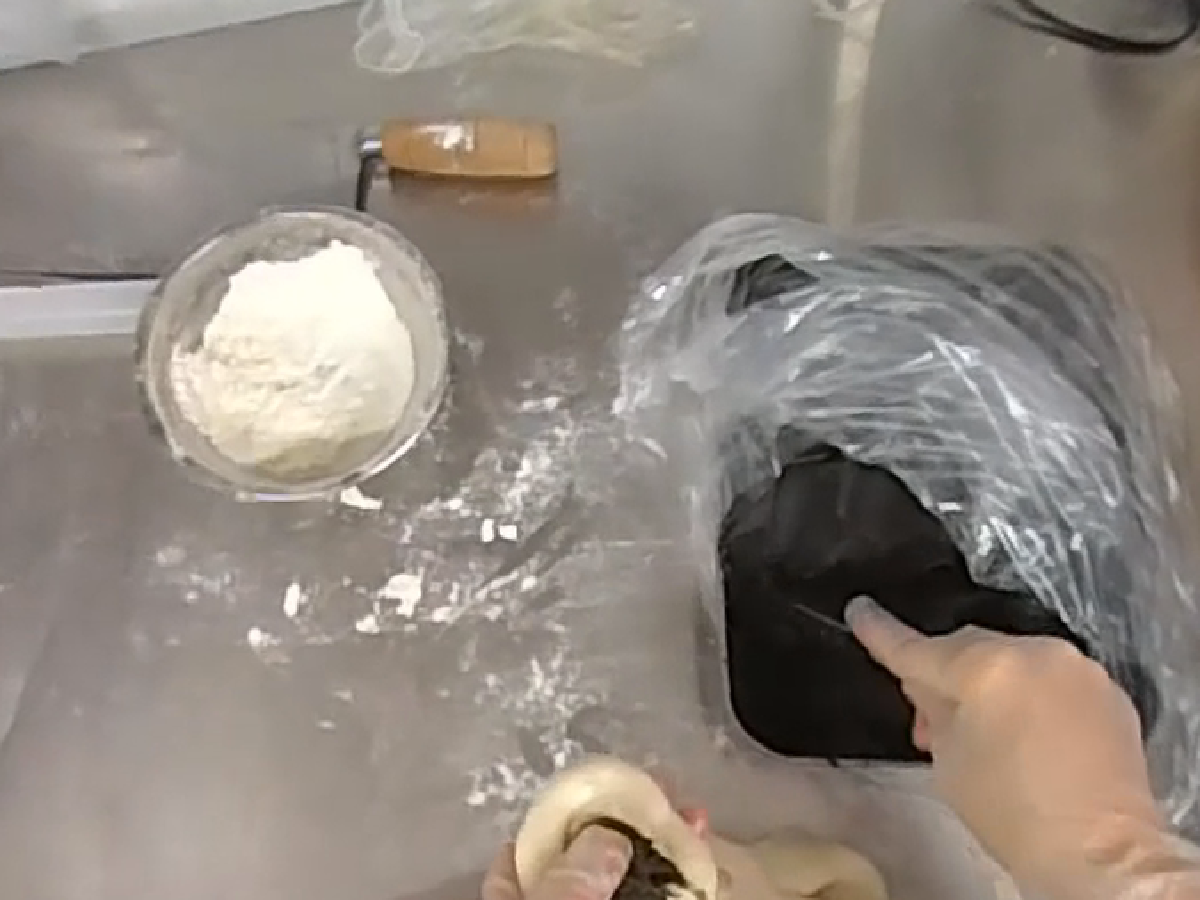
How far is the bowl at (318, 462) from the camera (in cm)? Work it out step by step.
Endpoints: (137, 353), (449, 353)
Physical span ≈ 15.6 cm
Span in the image = 449 − 137 = 312 px
Focal length ≈ 1210 px
Depth = focal length × physical span / span in the image = 1210 × 15.6 / 312 = 60.5 cm
